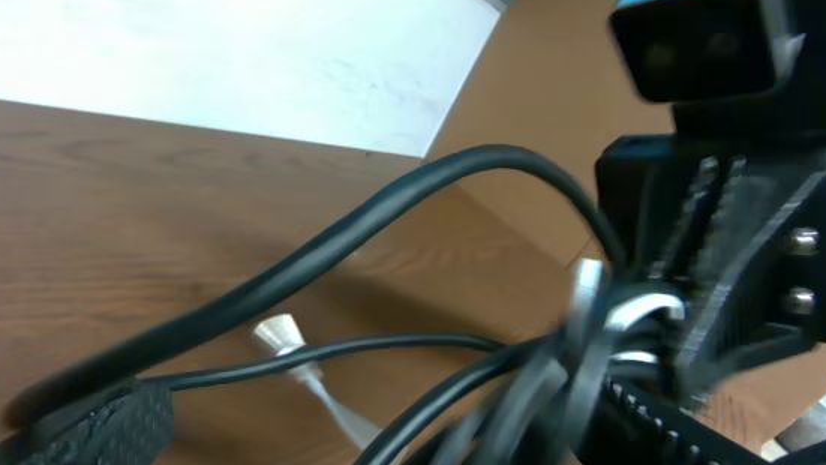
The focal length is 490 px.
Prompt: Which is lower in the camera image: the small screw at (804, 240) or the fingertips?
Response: The fingertips.

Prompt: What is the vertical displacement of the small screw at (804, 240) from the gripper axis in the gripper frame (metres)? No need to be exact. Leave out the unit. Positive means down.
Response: -0.01

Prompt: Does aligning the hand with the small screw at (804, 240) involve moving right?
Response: Yes.

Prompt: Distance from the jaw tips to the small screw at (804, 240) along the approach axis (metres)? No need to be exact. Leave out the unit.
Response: 0.05

